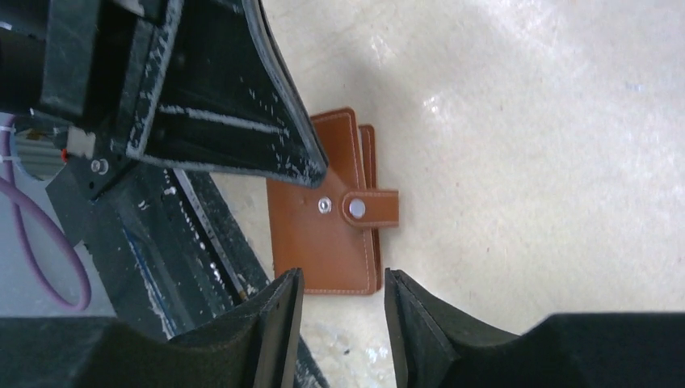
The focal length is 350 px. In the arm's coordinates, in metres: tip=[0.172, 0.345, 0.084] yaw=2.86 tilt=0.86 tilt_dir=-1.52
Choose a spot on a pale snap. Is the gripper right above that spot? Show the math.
Pale snap: pixel (356, 208)
Going straight down, the gripper lands at: (383, 242)
Offset right in the picture ≈ -0.009 m
Offset up in the picture ≈ 0.020 m
Picture right, in the arm's axes = (cos(yaw), sin(yaw)) = (cos(2.86), sin(2.86)) = (-0.961, 0.278)
Picture up, in the arm's axes = (-sin(yaw), cos(yaw)) = (-0.278, -0.961)
Move = offset right × picture right + offset up × picture up = -0.009 × (-0.961, 0.278) + 0.020 × (-0.278, -0.961) = (0.003, -0.022) m
Target = tip + move = (0.172, 0.345) + (0.003, -0.022) = (0.175, 0.323) m
Distance to move = √(0.003² + (-0.022)²) = 0.022 m
Lined up (within 0.02 m)? 0.022 ≥ 0.02, so no
